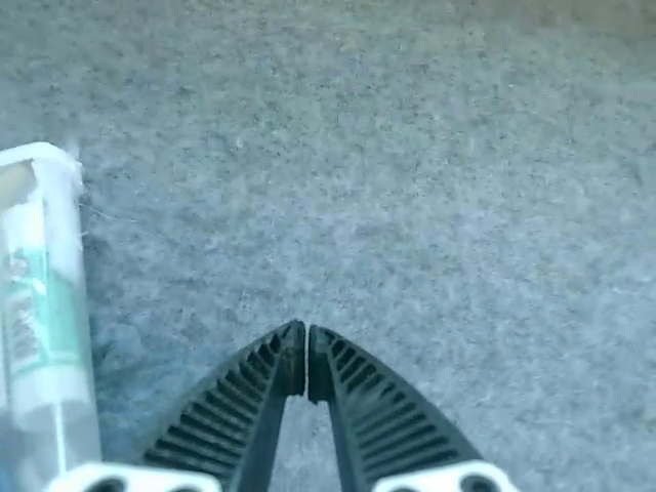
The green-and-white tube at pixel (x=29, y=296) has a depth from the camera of 5.7 in.
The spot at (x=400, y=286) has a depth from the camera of 7.8 in.
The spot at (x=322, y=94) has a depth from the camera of 10.2 in.
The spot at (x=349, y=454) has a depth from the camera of 3.3 in.
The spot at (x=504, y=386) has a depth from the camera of 7.1 in.
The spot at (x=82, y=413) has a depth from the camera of 5.4 in.
